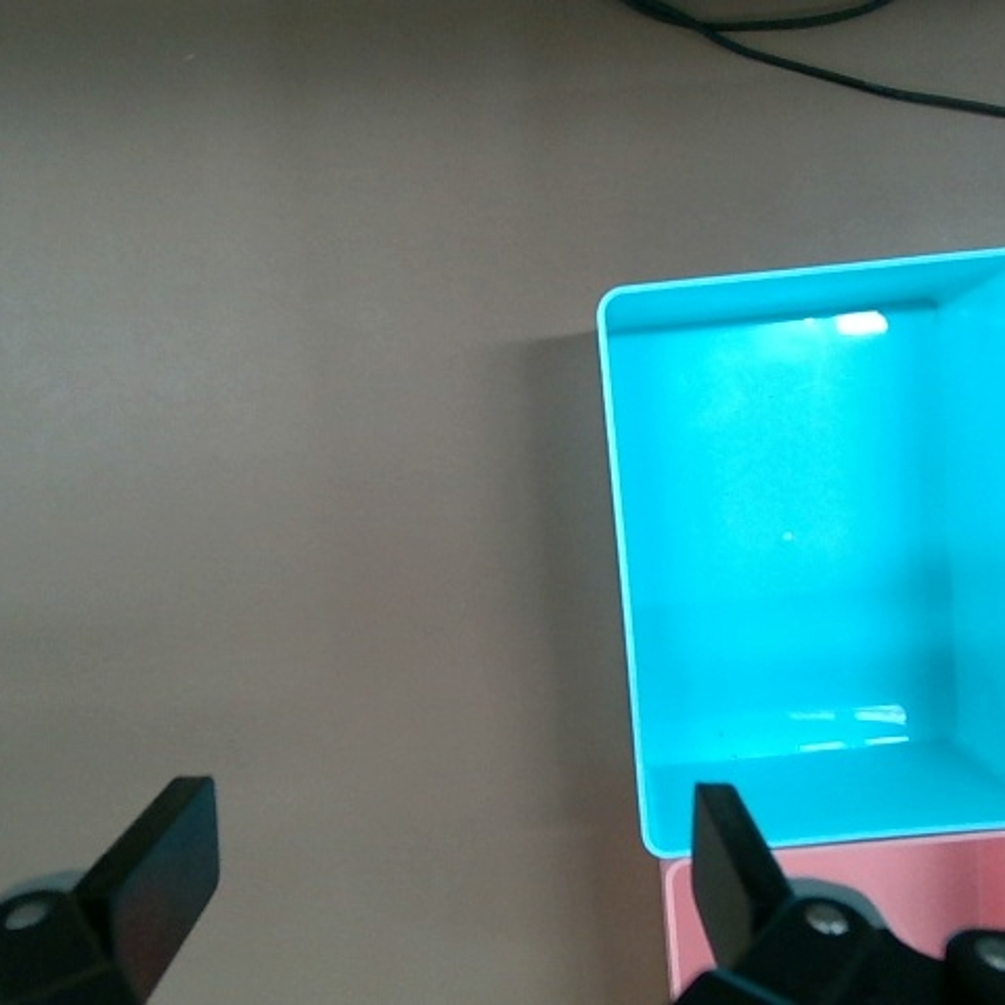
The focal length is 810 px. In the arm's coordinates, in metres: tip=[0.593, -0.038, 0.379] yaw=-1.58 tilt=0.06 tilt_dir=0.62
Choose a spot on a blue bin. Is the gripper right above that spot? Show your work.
Blue bin: pixel (834, 430)
Going straight down, the gripper lands at: (514, 555)
Offset right in the image ≈ 0.209 m
Offset up in the image ≈ 0.080 m
Image right, in the arm's axes = (cos(yaw), sin(yaw)) = (cos(-1.58), sin(-1.58)) = (-0.009, -1.000)
Image up, in the arm's axes = (-sin(yaw), cos(yaw)) = (1.000, -0.009)
Move = offset right × image right + offset up × image up = 0.209 × (-0.009, -1.000) + 0.080 × (1.000, -0.009) = (0.078, -0.210) m
Target = tip + move = (0.593, -0.038) + (0.078, -0.210) = (0.671, -0.248) m
Length of the move = √(0.078² + (-0.210)²) = 0.224 m
Lined up (within 0.02 m)? 0.224 ≥ 0.02, so no
